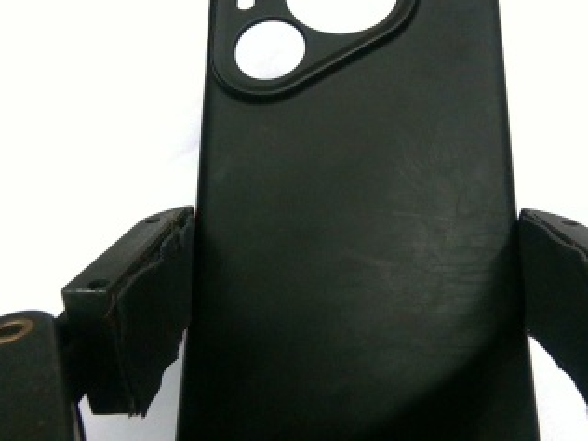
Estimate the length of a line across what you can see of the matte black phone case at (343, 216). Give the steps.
Physical span ≈ 6.7 cm
Opposite edges: (198, 216), (514, 216)
Span in pixels = 514 - 198 = 316 px
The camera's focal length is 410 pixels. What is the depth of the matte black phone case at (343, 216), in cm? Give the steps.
Distance from the camera = focal length * physical span / span in pixels = 410 * 6.7 / 316 = 8.7 cm
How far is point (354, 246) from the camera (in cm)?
8.3
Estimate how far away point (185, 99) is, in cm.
19.9
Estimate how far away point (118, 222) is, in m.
0.17
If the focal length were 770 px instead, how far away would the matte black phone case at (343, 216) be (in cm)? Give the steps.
Distance from the camera = focal length * physical span / span in pixels = 770 * 6.7 / 316 = 16.3 cm
